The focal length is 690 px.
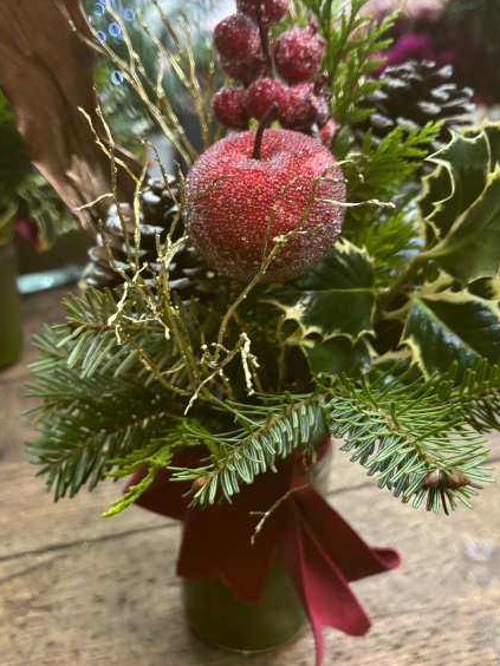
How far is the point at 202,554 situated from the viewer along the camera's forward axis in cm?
33

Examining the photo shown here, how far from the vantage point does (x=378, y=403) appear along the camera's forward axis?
0.81 feet

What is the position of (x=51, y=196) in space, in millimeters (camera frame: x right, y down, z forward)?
(-166, -114, 576)

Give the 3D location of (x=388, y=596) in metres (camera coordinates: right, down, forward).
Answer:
(0.08, 0.15, 0.40)

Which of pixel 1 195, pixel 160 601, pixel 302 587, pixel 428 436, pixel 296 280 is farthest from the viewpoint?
pixel 1 195

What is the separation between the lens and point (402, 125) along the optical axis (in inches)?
11.8

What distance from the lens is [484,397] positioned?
0.81ft

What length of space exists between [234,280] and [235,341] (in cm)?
3

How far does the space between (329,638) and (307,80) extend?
0.95 feet

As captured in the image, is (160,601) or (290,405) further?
(160,601)

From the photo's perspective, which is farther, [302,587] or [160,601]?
[160,601]

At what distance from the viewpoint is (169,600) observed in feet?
1.32

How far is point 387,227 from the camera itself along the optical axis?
30cm

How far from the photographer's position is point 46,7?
0.87 feet

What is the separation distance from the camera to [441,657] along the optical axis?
368 mm

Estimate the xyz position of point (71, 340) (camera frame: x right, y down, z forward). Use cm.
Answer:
(-7, 0, 28)

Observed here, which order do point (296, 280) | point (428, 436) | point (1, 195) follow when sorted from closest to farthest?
point (428, 436) < point (296, 280) < point (1, 195)

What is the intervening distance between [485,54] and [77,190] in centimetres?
62

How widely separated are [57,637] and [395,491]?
24 centimetres

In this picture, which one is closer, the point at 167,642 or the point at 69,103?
the point at 69,103

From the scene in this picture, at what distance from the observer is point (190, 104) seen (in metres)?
0.76

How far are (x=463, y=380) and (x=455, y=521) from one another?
0.81ft

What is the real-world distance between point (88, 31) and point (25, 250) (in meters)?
0.45
